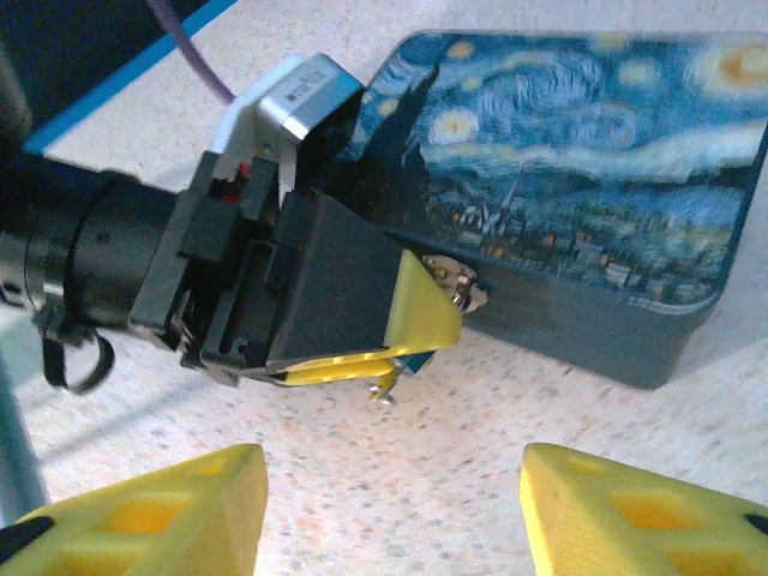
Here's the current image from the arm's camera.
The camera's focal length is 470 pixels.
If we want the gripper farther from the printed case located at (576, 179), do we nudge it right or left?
Left
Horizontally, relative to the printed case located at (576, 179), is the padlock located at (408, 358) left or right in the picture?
Left
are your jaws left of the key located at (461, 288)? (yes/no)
Yes
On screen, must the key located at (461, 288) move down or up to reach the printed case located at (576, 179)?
Up
